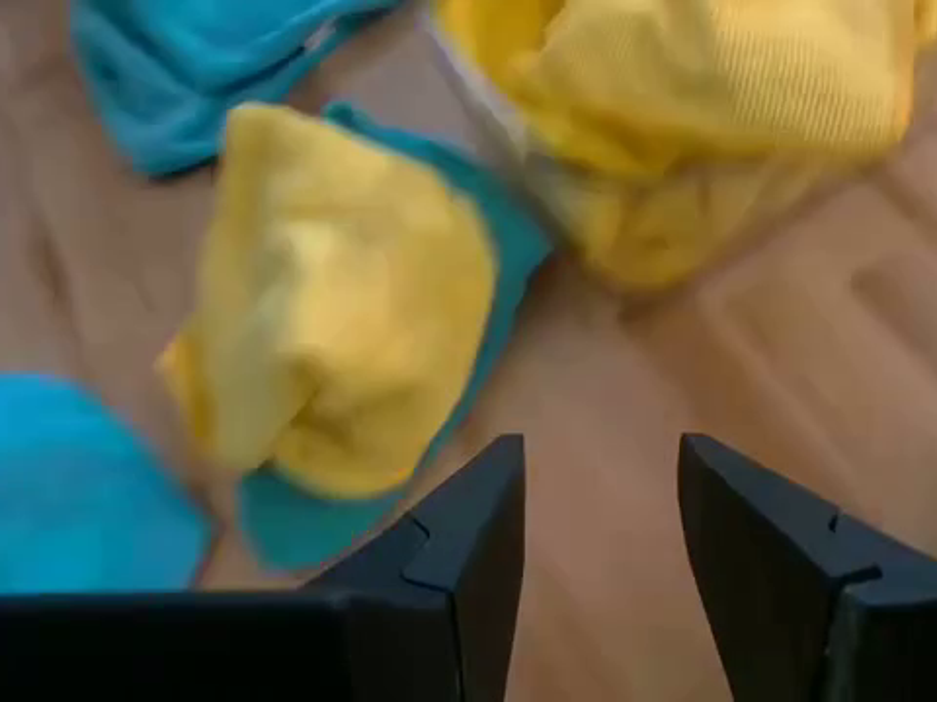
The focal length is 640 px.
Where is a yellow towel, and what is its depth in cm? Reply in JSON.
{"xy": [325, 350], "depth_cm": 20.8}
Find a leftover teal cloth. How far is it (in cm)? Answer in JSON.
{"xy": [55, 513], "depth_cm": 26.5}
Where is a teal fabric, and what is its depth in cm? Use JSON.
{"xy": [180, 57], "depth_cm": 34.7}
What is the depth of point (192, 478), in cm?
28.0
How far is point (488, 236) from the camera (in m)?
0.26
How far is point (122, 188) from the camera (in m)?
0.35
